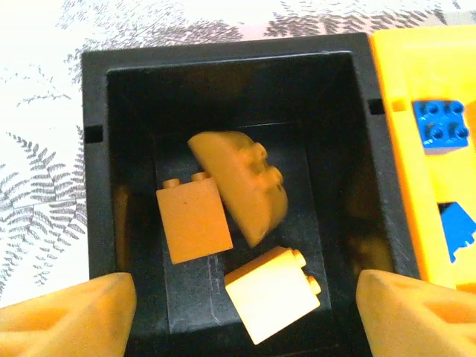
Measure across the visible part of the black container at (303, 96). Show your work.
Real size: about 11.6 cm
Edges: (88, 213), (399, 191)
Size in pixels = sqrt((399 - 88)^2 + (213 - 191)^2) = 312 px
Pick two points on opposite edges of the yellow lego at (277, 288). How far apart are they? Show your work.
Real size: about 3.8 cm
Edges: (238, 311), (304, 274)
Size in pixels = sqrt((304 - 238)^2 + (311 - 274)^2) = 76 px
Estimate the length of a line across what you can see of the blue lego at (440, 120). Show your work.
Real size: about 3.3 cm
Edges: (437, 100), (447, 151)
Size in pixels = sqrt((447 - 437)^2 + (151 - 100)^2) = 52 px
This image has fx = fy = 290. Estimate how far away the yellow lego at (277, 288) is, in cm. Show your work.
Distance from the camera = focal length * real size / size in pixels = 290 * 3.8 / 76 = 14.5 cm
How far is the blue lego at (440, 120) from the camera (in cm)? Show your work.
Distance from the camera = focal length * real size / size in pixels = 290 * 3.3 / 52 = 18.4 cm
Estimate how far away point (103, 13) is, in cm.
20.1
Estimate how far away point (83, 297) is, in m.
0.07
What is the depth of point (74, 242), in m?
0.17
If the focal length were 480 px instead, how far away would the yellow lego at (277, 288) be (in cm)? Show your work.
Distance from the camera = focal length * real size / size in pixels = 480 * 3.8 / 76 = 24.0 cm
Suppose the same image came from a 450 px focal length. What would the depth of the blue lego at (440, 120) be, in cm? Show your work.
Distance from the camera = focal length * real size / size in pixels = 450 * 3.3 / 52 = 28.6 cm
